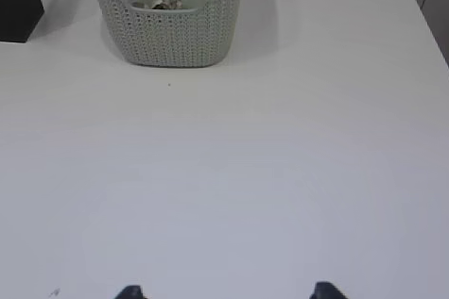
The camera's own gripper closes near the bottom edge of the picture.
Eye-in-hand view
Is the basket @ x=191, y=36 on the left or right of the gripper as seen in the photo? Answer: In this image, the basket @ x=191, y=36 sits on the gripper's left.
Tell me whether the jaws would still fall short of the basket @ x=191, y=36 once pushed 23 cm along their axis. Answer: Yes
What up/down adjustment of the end effector, in its own frame, centers it on the basket @ x=191, y=36 (centimeters)? Answer: Aligning the fingers with the basket @ x=191, y=36, as seen in the wrist camera, takes a vertical move of 2.8 cm up.
